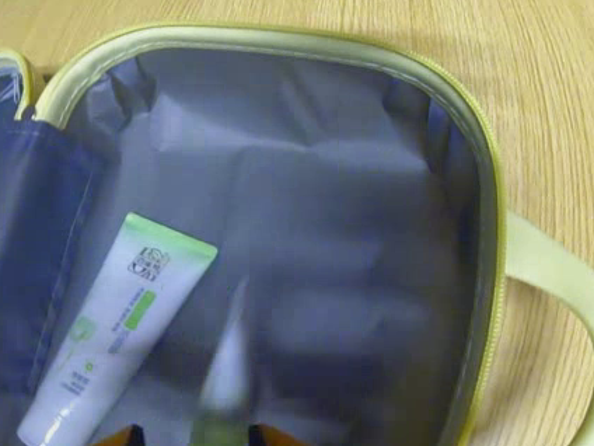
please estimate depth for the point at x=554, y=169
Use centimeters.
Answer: The camera is 25.3 centimeters from the point at x=554, y=169.
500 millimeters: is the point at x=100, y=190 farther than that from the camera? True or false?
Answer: False
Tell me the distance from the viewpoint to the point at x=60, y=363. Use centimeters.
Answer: About 21.6 centimeters from the camera.
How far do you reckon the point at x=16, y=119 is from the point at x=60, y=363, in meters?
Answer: They're about 0.164 meters apart.
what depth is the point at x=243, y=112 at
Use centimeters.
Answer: About 24.8 centimeters from the camera.
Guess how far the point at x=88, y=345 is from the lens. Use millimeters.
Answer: Maybe 219 millimeters.
